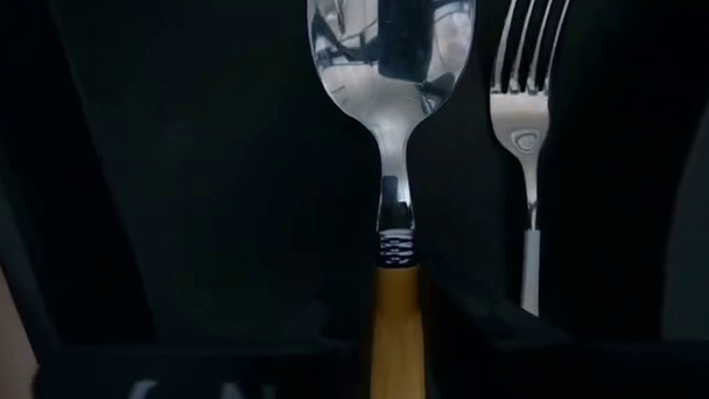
Is the surface at (439, 261) nearer the camera than the surface at (182, 280) is? Format: JSON
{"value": true}

Depth of the surface at (185, 205) from the viewer, in inches? Format: JSON
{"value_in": 5.3}

Work out how far the surface at (262, 179) is from the camera's viewpoint. Give it in inches. Format: JSON
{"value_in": 5.2}

how far away is the surface at (458, 236) from the camera in this shot
Give it in inches. Format: JSON
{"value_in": 5.3}

closer to camera: the surface at (707, 295) or the surface at (321, 140)? Format: JSON
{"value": "surface at (321, 140)"}

Kindly provide the distance between the surface at (182, 280) and the surface at (185, 205). Give it in inches. Format: JSON
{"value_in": 1.1}

